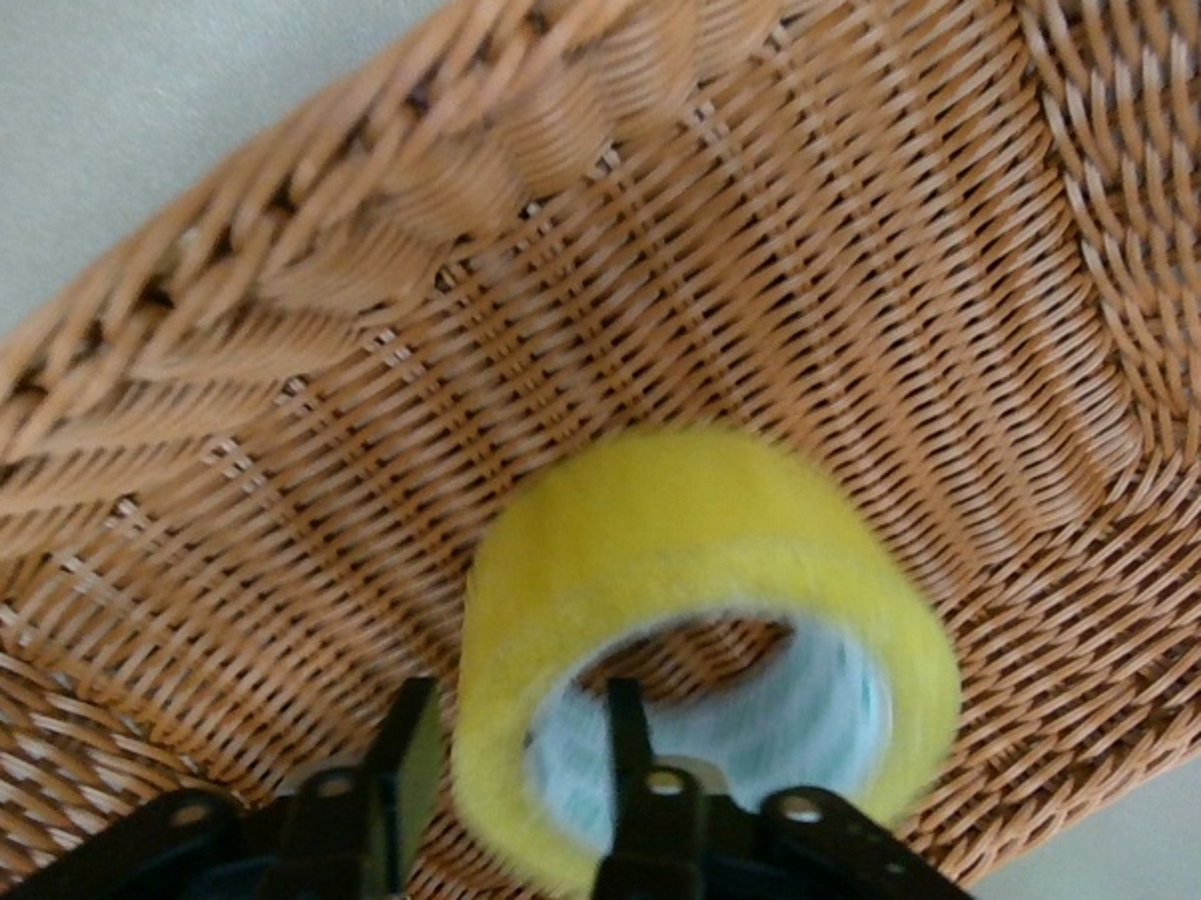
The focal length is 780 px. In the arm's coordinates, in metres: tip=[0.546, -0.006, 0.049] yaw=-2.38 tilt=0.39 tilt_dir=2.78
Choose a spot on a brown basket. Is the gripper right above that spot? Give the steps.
Brown basket: at (852, 202)
Spot straight below the gripper: (520, 722)
Error right in the image ≈ 0.090 m
Error up in the image ≈ 0.095 m
Image right, in the arm's axes = (cos(yaw), sin(yaw)) = (cos(-2.38), sin(-2.38)) = (-0.724, -0.690)
Image up, in the arm's axes = (-sin(yaw), cos(yaw)) = (0.690, -0.724)
Move = error right × image right + error up × image up = 0.090 × (-0.724, -0.690) + 0.095 × (0.690, -0.724) = (0.000, -0.131) m
New position = tip + move = (0.546, -0.006) + (0.000, -0.131) = (0.546, -0.137) m
Length of the move = √(0.000² + (-0.131)²) = 0.131 m
Lined up (within 0.02 m)? 0.131 ≥ 0.02, so no
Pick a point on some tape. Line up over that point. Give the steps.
Tape: at (663, 529)
Spot straight below the gripper: (520, 722)
Error right in the image ≈ 0.033 m
Error up in the image ≈ 0.039 m
Image right, in the arm's axes = (cos(yaw), sin(yaw)) = (cos(-2.38), sin(-2.38)) = (-0.724, -0.690)
Image up, in the arm's axes = (-sin(yaw), cos(yaw)) = (0.690, -0.724)
Move = error right × image right + error up × image up = 0.033 × (-0.724, -0.690) + 0.039 × (0.690, -0.724) = (0.003, -0.051) m
New position = tip + move = (0.546, -0.006) + (0.003, -0.051) = (0.549, -0.057) m
Length of the move = √(0.003² + (-0.051)²) = 0.051 m
Lined up already (within 0.02 m)? 0.051 ≥ 0.02, so no
